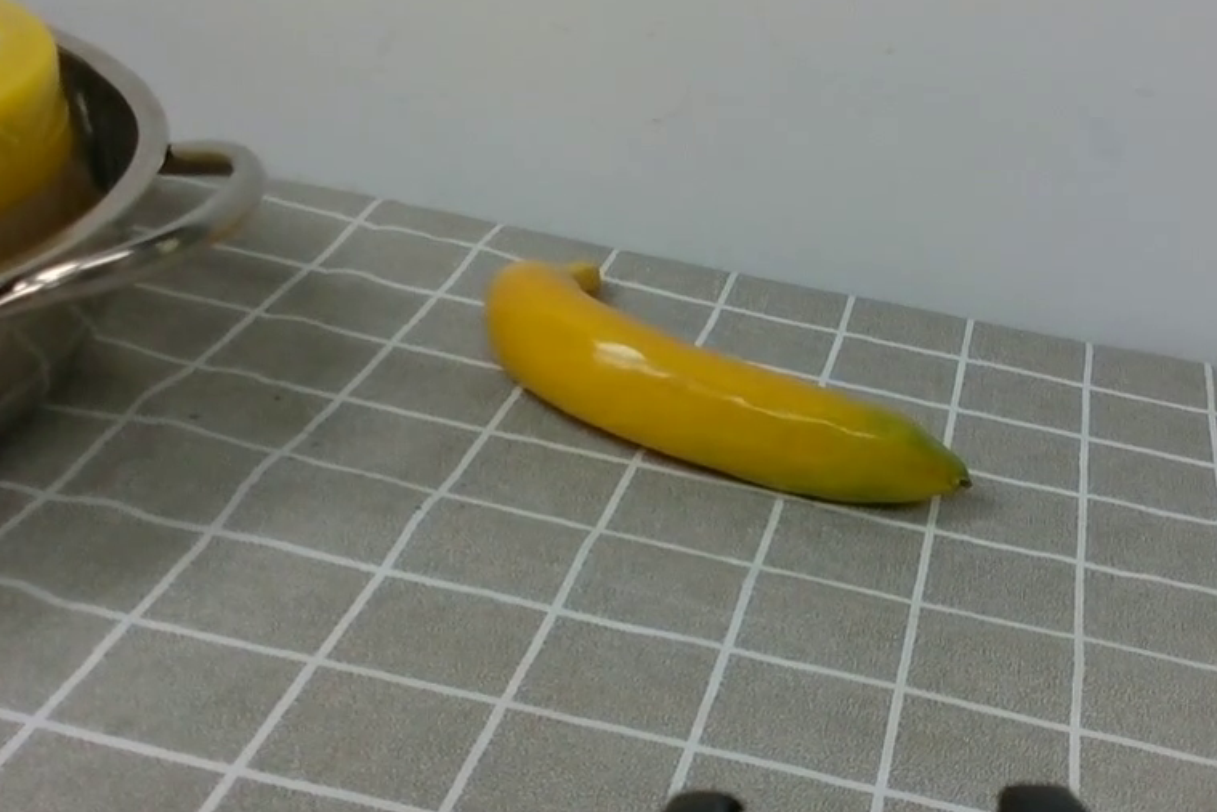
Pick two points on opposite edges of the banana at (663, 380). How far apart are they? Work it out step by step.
Real size ≈ 16.7 cm
Endpoints: (487, 294), (912, 502)
Apparent size = √((912 - 487)² + (502 - 294)²) = 473 px
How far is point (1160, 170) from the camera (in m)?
0.566
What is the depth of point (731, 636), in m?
0.411
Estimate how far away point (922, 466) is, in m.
0.464
